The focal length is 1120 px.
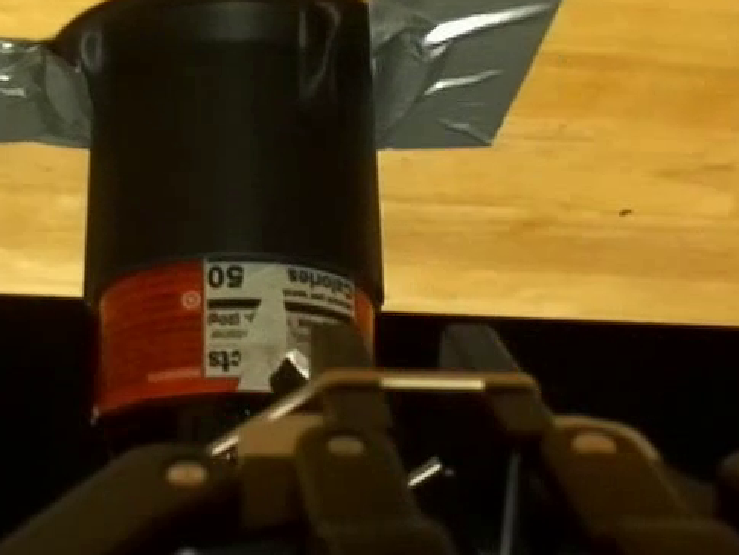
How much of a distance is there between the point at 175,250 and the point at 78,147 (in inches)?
4.51

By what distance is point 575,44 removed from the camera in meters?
0.322

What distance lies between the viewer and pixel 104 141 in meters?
0.292

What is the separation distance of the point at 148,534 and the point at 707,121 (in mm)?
311

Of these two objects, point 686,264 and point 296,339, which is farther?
point 686,264

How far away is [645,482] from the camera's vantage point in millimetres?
126

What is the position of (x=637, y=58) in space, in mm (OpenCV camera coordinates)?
(75, -63, 332)

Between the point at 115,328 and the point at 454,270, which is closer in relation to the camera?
the point at 115,328

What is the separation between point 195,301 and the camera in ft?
0.856

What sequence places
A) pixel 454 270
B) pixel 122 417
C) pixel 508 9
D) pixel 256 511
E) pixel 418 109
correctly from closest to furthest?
pixel 256 511
pixel 122 417
pixel 508 9
pixel 418 109
pixel 454 270

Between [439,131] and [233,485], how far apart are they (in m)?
0.256

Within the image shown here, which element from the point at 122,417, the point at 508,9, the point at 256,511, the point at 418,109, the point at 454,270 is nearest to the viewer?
the point at 256,511

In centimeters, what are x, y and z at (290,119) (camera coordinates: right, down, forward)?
(-2.0, -4.0, 28.0)

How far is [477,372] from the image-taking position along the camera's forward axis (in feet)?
0.534

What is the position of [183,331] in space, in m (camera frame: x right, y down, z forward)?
(-0.044, 0.013, 0.259)

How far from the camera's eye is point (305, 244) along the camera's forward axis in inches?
10.68

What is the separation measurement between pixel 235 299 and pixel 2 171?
16.0 centimetres

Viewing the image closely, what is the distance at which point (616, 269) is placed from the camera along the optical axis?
51.9cm

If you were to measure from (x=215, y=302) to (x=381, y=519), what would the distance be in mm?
159

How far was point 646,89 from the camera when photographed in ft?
1.159

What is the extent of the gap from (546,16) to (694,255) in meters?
0.231

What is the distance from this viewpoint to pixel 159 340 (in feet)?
0.854
